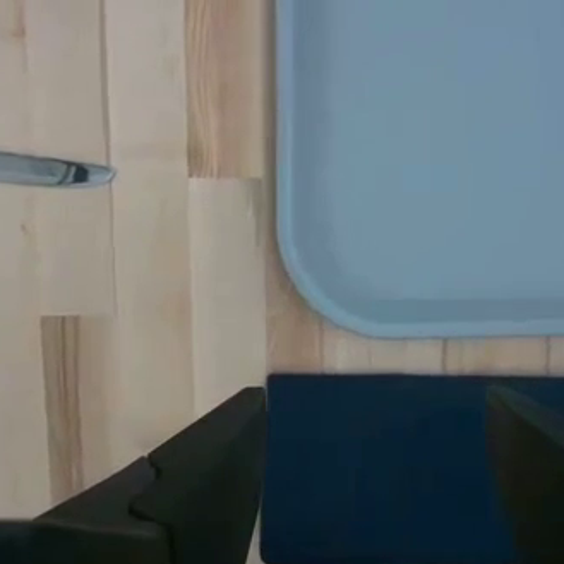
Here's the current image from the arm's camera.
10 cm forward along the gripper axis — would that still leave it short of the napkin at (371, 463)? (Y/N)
Y
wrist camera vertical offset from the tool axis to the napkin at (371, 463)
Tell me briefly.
Target offset 15 cm down.
